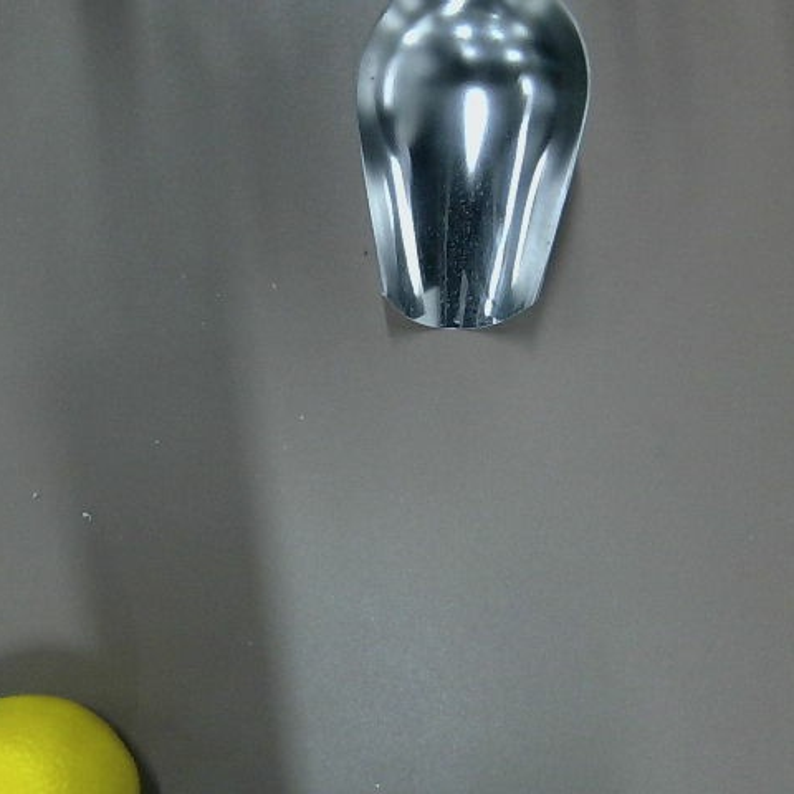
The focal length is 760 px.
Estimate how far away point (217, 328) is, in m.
0.362
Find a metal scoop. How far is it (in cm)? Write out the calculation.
Position in the image: (472, 86)
Edges: (364, 163), (574, 163)
Size in pixels = 574 - 364 = 210 px
Actual size ~ 9.1 cm
Distance = focal length * actual size / size in pixels = 760 * 9.1 / 210 = 32.9 cm
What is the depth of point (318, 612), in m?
0.368
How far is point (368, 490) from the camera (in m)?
0.364
